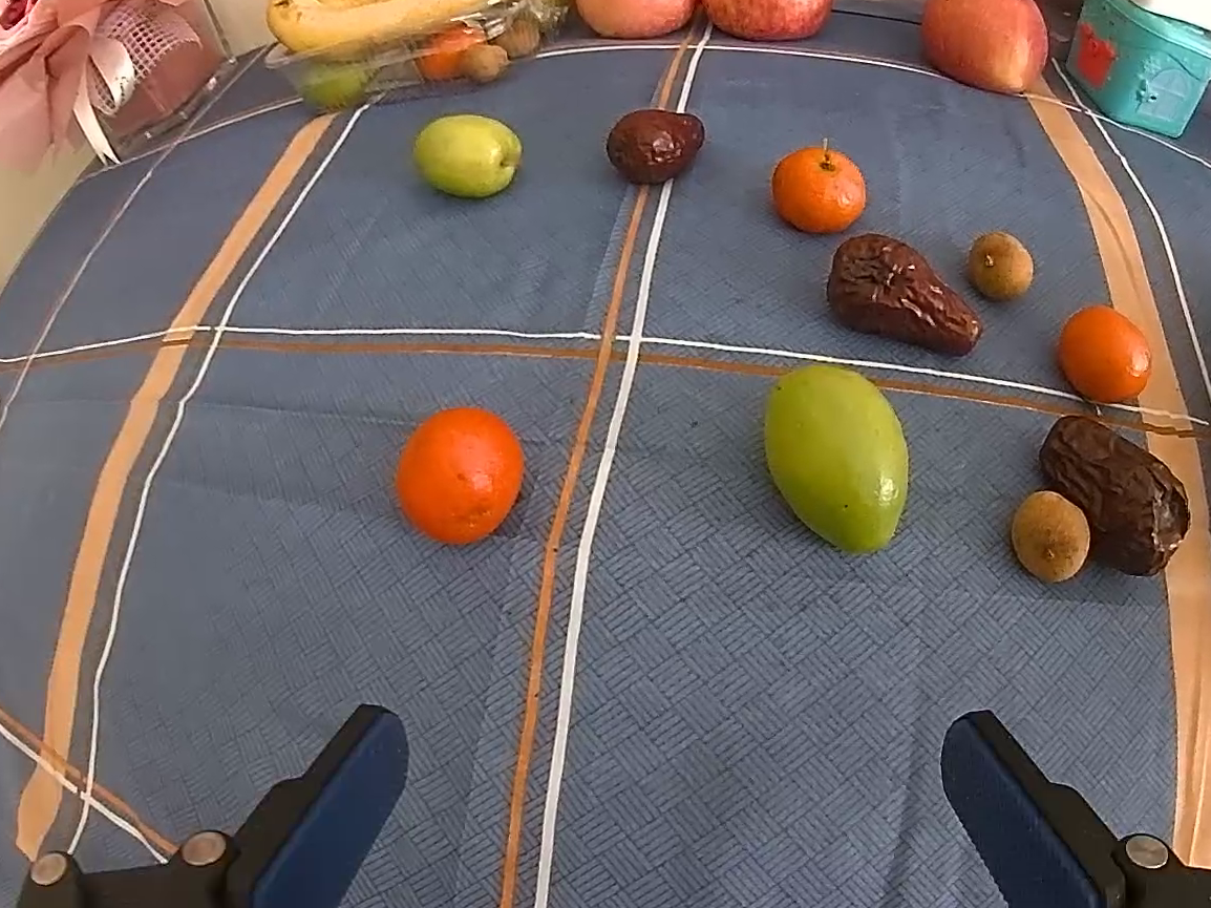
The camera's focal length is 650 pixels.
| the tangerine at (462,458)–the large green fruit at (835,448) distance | 9.9 cm |
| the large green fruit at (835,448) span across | 3.8 cm |
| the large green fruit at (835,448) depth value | 16.3 cm |
